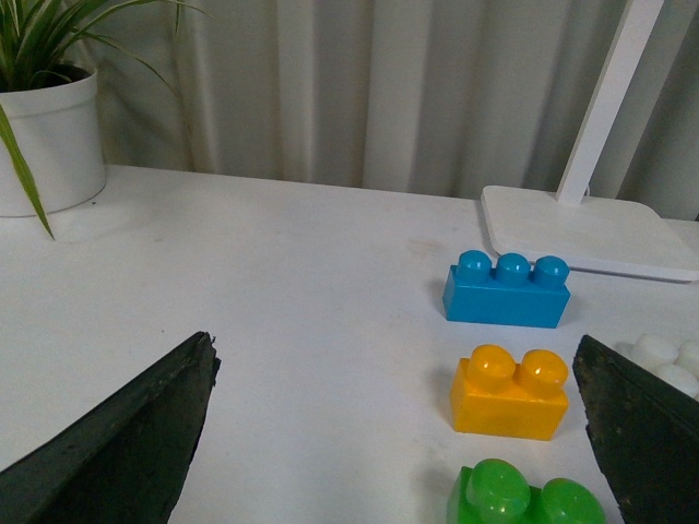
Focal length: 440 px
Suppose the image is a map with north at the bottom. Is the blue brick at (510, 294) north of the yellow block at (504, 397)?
No.
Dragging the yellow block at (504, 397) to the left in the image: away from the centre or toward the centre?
Toward the centre.
